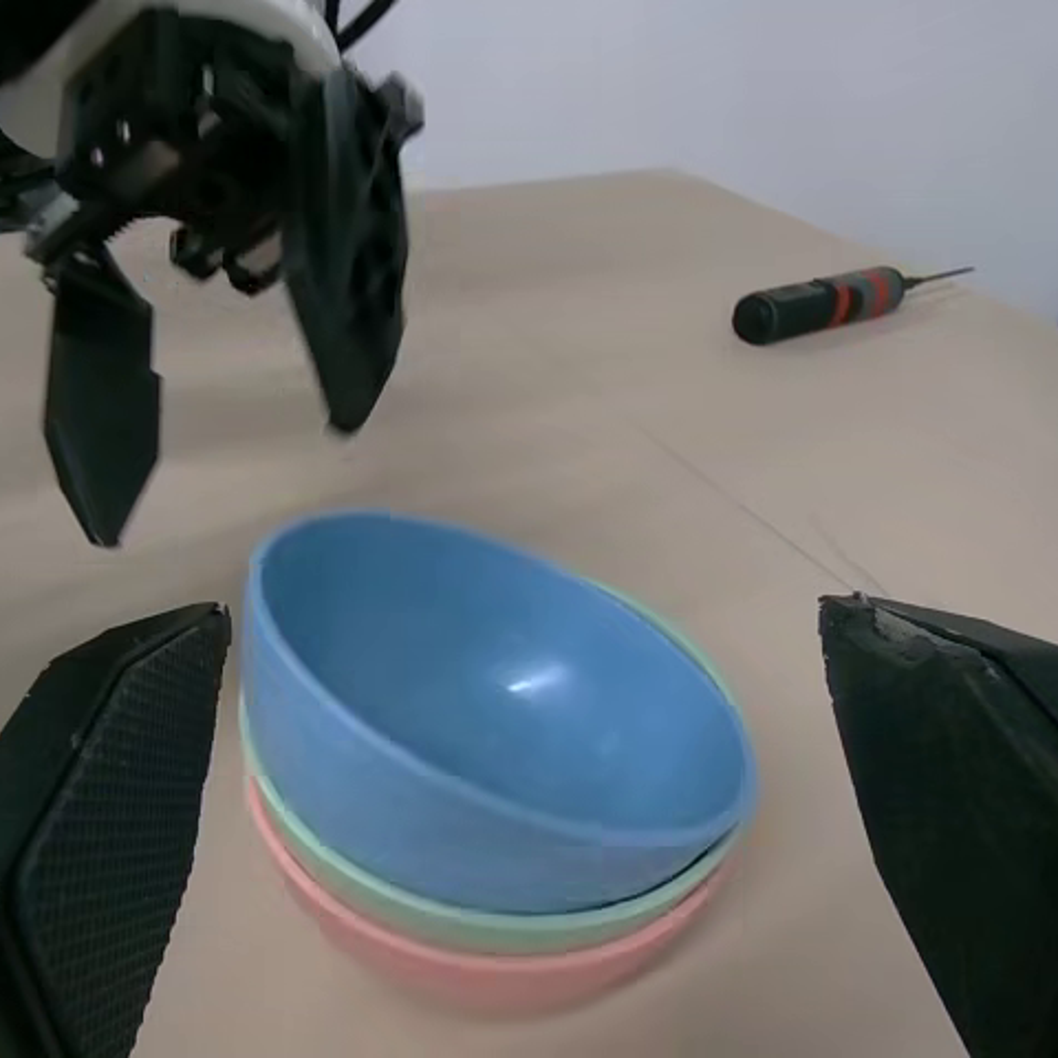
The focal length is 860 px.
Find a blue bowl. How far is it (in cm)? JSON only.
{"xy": [488, 732], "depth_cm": 26.4}
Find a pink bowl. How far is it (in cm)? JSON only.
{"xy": [472, 981], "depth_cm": 20.0}
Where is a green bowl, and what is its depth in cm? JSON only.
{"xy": [439, 924], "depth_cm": 18.3}
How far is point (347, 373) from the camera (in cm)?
16.4
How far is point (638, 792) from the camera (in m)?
0.238
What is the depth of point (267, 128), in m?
0.180
